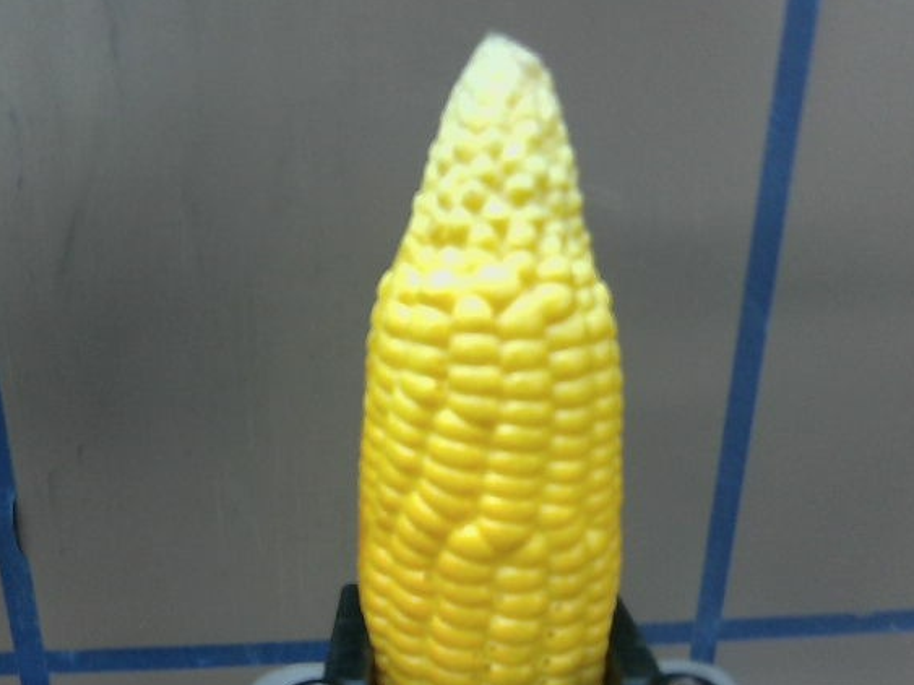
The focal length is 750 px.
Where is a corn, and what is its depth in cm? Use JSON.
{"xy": [489, 554], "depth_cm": 10.7}
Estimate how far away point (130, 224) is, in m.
0.215
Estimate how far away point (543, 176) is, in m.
0.103
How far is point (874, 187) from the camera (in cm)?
22.7
